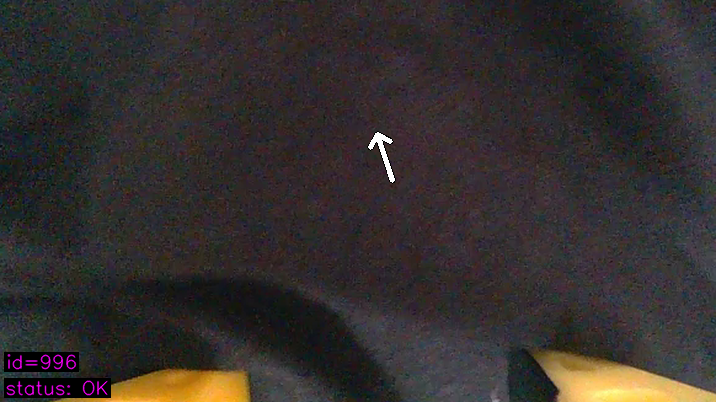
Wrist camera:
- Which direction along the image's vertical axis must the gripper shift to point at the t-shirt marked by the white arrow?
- Up.
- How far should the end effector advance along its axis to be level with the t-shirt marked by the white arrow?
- Close to 0.5 cm.
